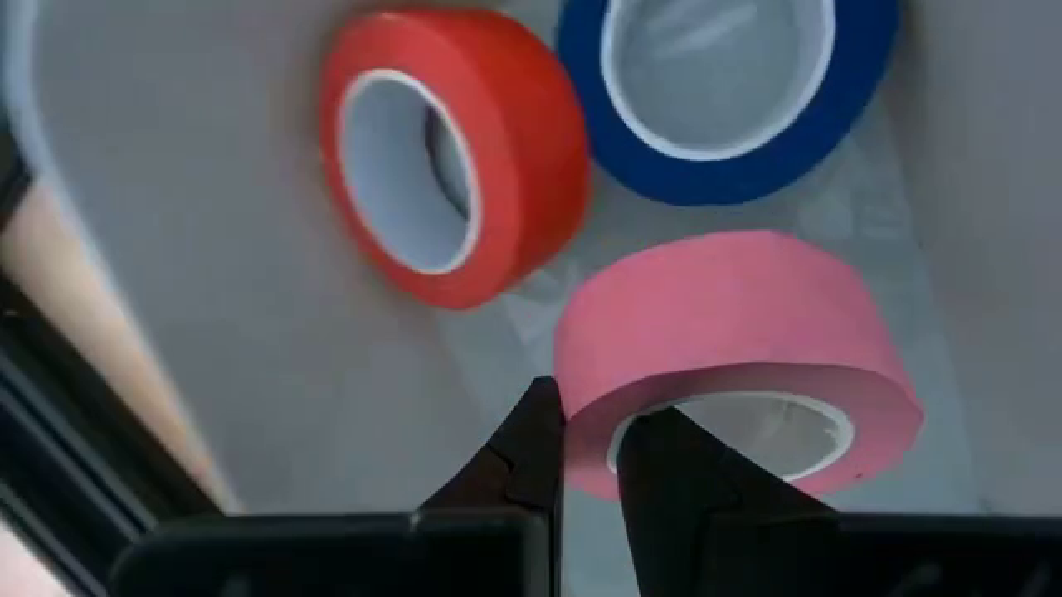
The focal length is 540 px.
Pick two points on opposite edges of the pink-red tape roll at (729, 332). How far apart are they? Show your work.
True span ≈ 5.6 cm
Opposite edges: (554, 365), (901, 363)
Span in pixels = √((901 − 554)² + (365 − 363)²) = 347 px
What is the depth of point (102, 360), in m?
0.207
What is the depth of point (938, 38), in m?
0.112
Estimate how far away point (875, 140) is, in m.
0.120
